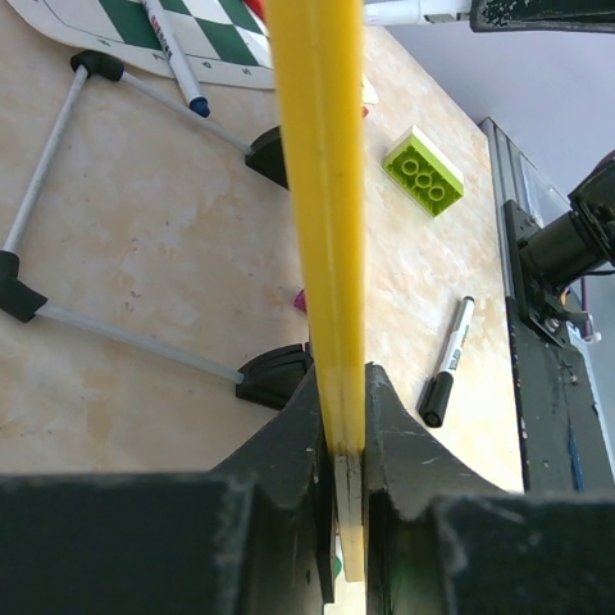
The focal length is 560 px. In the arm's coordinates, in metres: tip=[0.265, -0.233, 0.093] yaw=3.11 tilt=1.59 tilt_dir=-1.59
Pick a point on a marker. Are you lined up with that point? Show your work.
Marker: pixel (167, 37)
Going straight down, the gripper lands at: (194, 484)
Offset right in the image ~ -0.076 m
Offset up in the image ~ 0.241 m
Image right, in the arm's axes = (cos(yaw), sin(yaw)) = (cos(3.11), sin(3.11)) = (-1.000, 0.032)
Image up, in the arm's axes = (-sin(yaw), cos(yaw)) = (-0.032, -1.000)
Move = offset right * image right + offset up * image up = -0.076 * (-1.000, 0.032) + 0.241 * (-0.032, -1.000) = (0.068, -0.243) m
New position = tip + move = (0.265, -0.233) + (0.068, -0.243) = (0.333, -0.476) m
Length of the move = sqrt(0.068**2 + (-0.243)**2) = 0.252 m
Lined up (within 0.02 m)? 0.252 >= 0.02, so no
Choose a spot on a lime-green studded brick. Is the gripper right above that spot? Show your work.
Lime-green studded brick: pixel (419, 167)
Going straight down, the gripper lands at: (194, 484)
Offset right in the image ~ 0.137 m
Offset up in the image ~ 0.310 m
Image right, in the arm's axes = (cos(yaw), sin(yaw)) = (cos(3.11), sin(3.11)) = (-1.000, 0.032)
Image up, in the arm's axes = (-sin(yaw), cos(yaw)) = (-0.032, -1.000)
Move = offset right * image right + offset up * image up = 0.137 * (-1.000, 0.032) + 0.310 * (-0.032, -1.000) = (-0.147, -0.306) m
New position = tip + move = (0.265, -0.233) + (-0.147, -0.306) = (0.118, -0.539) m
Length of the move = sqrt((-0.147)**2 + (-0.306)**2) = 0.339 m
Lined up (within 0.02 m)? 0.339 >= 0.02, so no
